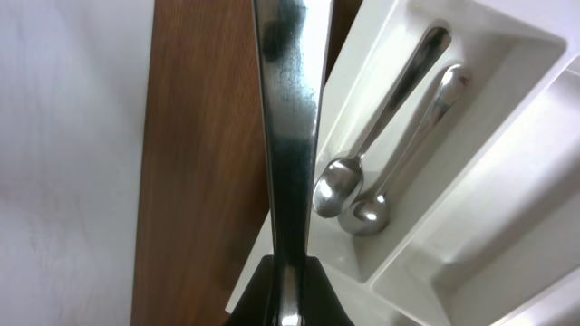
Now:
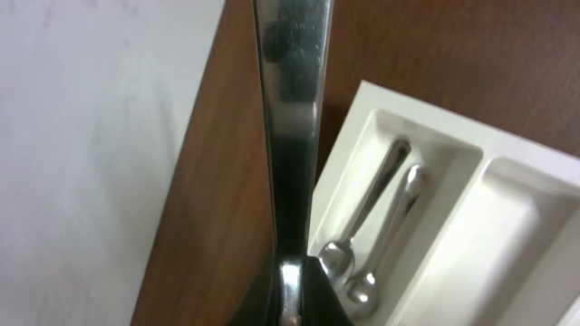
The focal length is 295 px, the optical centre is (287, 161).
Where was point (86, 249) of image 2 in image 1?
[65, 173]
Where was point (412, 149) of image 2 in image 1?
[453, 41]
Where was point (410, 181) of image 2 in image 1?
[443, 85]
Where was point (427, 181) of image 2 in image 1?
[467, 85]
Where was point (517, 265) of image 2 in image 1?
[560, 186]
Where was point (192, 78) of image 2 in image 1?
out of view
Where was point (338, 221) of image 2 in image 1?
[347, 135]
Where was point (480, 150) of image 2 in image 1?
[563, 44]
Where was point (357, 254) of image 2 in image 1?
[367, 172]
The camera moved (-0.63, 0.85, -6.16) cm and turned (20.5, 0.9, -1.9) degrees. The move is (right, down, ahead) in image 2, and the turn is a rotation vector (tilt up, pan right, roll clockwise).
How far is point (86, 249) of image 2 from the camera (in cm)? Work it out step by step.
Match in image 1: (65, 173)
Lens distortion: small
Without the rotation = (65, 173) rotated by (-20.5, -0.9, 1.9) degrees = (37, 278)
Parallax in x = 37 - 86 = -49 px
Pixels from centre = 37 - 287 = -250 px
Depth = (focal length · move right - pixels from centre · move ahead) / parallax = (295 · (-0.63) - (-250) · (-6.16)) / (-49) = (-185.85 - 1540) / (-49) = -1725.85 / (-49) = 35.2 cm
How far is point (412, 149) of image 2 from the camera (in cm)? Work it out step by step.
Match in image 1: (453, 41)
Lens distortion: small
Without the rotation = (453, 41) rotated by (-20.5, -0.9, 1.9) degrees = (437, 158)
Parallax in x = 437 - 412 = 25 px
Pixels from centre = 437 - 287 = 150 px
Depth = (focal length · move right - pixels from centre · move ahead) / parallax = (295 · (-0.63) - 150 · (-6.16)) / 25 = (-185.85 - (-924)) / 25 = 738.15 / 25 = 29.5 cm
